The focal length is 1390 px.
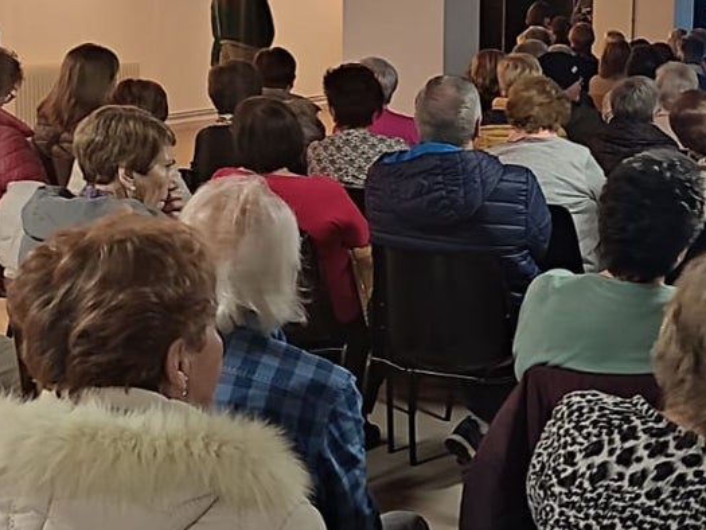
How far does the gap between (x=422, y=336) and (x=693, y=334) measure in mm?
2189

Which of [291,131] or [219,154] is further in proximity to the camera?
[219,154]

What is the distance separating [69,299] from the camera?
1.73 meters

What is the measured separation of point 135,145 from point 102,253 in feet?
6.01

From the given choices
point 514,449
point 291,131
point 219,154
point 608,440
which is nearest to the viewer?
point 608,440

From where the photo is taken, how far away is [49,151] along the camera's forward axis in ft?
16.3

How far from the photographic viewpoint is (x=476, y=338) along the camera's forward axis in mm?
3970

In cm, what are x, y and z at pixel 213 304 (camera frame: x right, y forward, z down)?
(-18, 181, 5)

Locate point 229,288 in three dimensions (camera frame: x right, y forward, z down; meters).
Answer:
(-0.20, 2.32, 0.04)

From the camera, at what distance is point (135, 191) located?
358 centimetres

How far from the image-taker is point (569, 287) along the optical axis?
2.72 m

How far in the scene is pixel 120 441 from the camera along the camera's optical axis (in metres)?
1.55

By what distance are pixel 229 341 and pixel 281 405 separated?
0.56ft

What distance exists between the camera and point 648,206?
2.74 metres

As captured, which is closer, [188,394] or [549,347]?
[188,394]

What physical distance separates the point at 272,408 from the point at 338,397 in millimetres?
106

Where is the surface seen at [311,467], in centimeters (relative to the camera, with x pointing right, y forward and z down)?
(-6, 221, 32)

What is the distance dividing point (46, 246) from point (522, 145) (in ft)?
9.93

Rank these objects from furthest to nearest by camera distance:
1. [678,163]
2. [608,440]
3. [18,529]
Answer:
[678,163] > [608,440] > [18,529]

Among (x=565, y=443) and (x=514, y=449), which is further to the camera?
(x=514, y=449)

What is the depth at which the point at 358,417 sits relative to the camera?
2.28 meters

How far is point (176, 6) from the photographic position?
13.5 metres

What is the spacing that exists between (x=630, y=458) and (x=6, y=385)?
1628 mm
